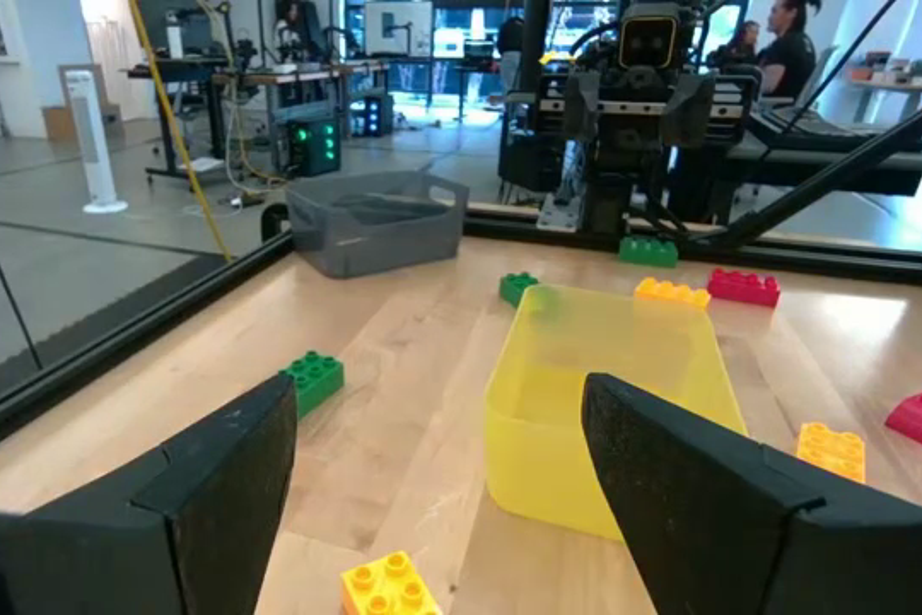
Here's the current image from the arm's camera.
Operator: Relative to my gripper, is the yellow block near column 385, row 590 on the left or the right? Answer in a sentence.
Robot: The lateral correction needed for the yellow block near column 385, row 590 is to the left.
Operator: Relative to my gripper, is the yellow bin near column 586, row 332 on the left or the right? Answer in a sentence.
Robot: The lateral correction needed for the yellow bin is to the right.
Operator: Relative to my gripper, is the green block near column 316, row 373 on the left or the right? Answer in a sentence.
Robot: The lateral correction needed for the green block near column 316, row 373 is to the left.
Operator: Approach-axis distance from fingertips to the green block near column 316, row 373, please. Roughly is fine. Answer in a sentence.
Robot: Depth-wise, along the approach, the green block near column 316, row 373 lies in front of the fingers by 256 millimeters.
Operator: Find the gripper-frame vertical offset from the pointing axis to the yellow block near column 385, row 590. Roughly is fine. Answer in a sentence.
Robot: In the gripper's own frame, the yellow block near column 385, row 590's up/down displacement from the approach line is 131 millimeters down.
